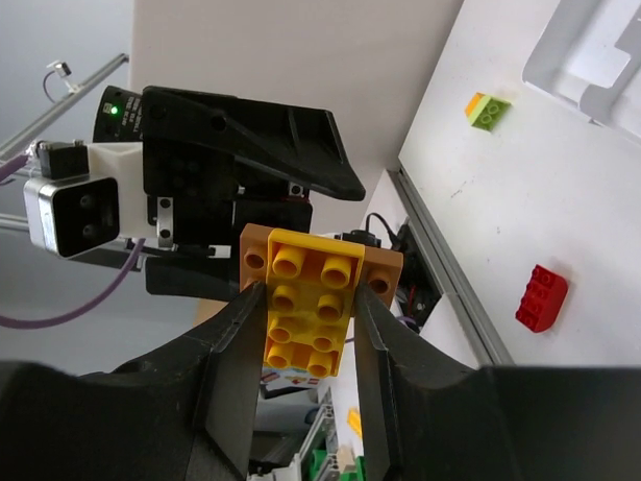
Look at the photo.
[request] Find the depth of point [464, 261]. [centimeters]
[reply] Somewhere near 57.2 centimeters.
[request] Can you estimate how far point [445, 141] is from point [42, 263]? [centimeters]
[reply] Around 260.4 centimeters, point to point.
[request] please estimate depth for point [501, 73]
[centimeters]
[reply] Point [501, 73] sits about 56.0 centimeters away.
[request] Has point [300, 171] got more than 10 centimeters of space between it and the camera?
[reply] yes
